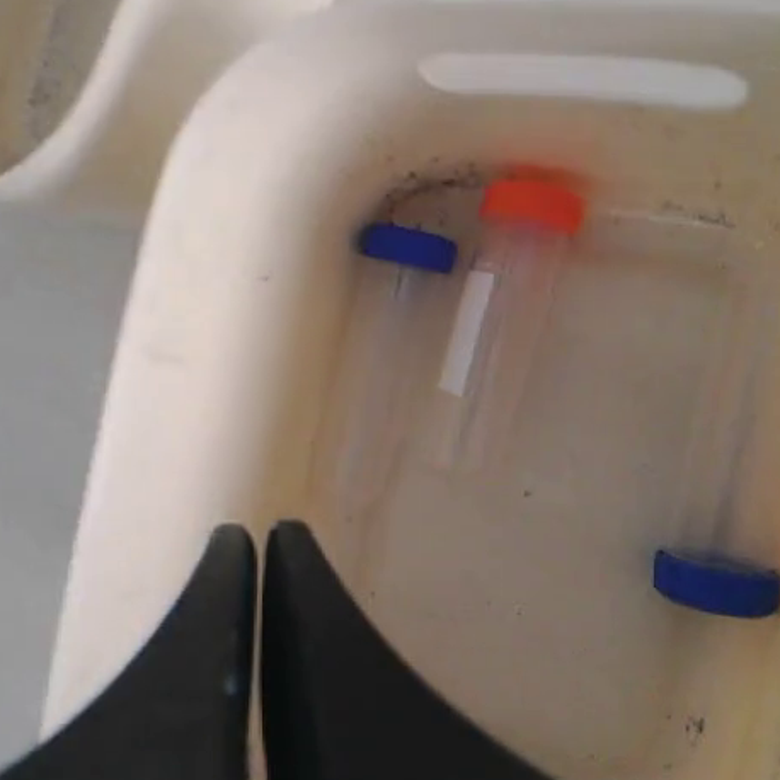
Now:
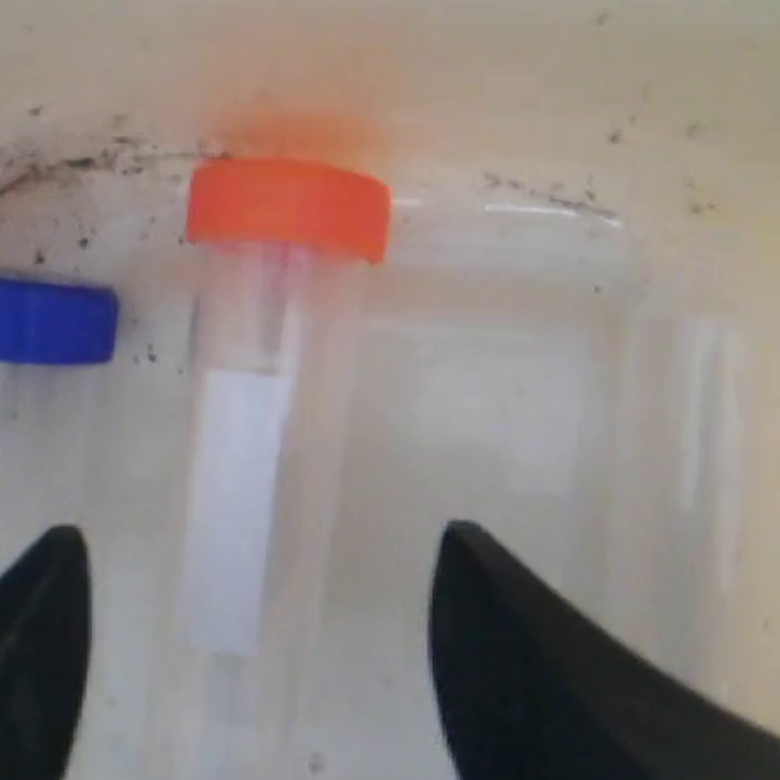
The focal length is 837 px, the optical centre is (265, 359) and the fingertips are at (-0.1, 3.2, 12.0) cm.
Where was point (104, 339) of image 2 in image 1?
[447, 263]
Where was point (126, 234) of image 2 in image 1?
[464, 217]
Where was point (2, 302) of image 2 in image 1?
[407, 237]
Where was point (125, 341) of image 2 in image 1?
[456, 267]
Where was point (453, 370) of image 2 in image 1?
[631, 300]
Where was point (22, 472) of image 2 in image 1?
[404, 317]
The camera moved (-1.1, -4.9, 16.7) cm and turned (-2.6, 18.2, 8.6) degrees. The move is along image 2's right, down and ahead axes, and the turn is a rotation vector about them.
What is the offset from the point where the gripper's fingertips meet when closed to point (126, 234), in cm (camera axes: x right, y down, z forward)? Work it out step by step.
In image 1: (464, 217)
Lens distortion: small
Corrected for the turn = (464, 217) rotated by (2.6, -18.2, -8.6) degrees = (170, 173)
Parallax in y = 173 − 234 = -61 px
Pixels from centre = 173 − 359 = -186 px
Depth = (focal length × move down − pixels from centre × move ahead) / parallax = (837 × (-4.9) − (-186) × 16.7) / (-61) = (-4101.3 − (-3106.2)) / (-61) = -995.1 / (-61) = 16.3 cm
Right of the camera = (x − centre x) × depth / focal length = (126 − 265) × 16.3 / 837 = -2.7 cm
Down from the camera = (y − centre y) × depth / focal length = (234 − 359) × 16.3 / 837 = -2.4 cm
From the fingertips = (right, down, depth) − fingertips = (-2.7, -2.4, 16.3) − (-0.1, 3.2, 12.0) = (-2.6, -5.6, 4.3) cm
Is that point where the fingertips would close? no
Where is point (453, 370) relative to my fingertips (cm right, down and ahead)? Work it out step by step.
In image 1: (631, 300)
Lens distortion: small
Corrected for the turn = (631, 300) rotated by (2.6, -18.2, -8.6) degrees = (332, 237)
Parallax in y = 237 − 370 = -133 px
Pixels from centre = 237 − 359 = -122 px
Depth = (focal length × move down − pixels from centre × move ahead) / parallax = (837 × (-4.9) − (-122) × 16.7) / (-133) = (-4101.3 − (-2037.4)) / (-133) = -2063.9 / (-133) = 15.5 cm
Right of the camera = (x − centre x) × depth / focal length = (453 − 265) × 15.5 / 837 = 3.5 cm
Down from the camera = (y − centre y) × depth / focal length = (370 − 359) × 15.5 / 837 = 0.2 cm
From the fingertips = (right, down, depth) − fingertips = (3.5, 0.2, 15.5) − (-0.1, 3.2, 12.0) = (3.6, -3.0, 3.5) cm
Is that point where the fingertips would close? no
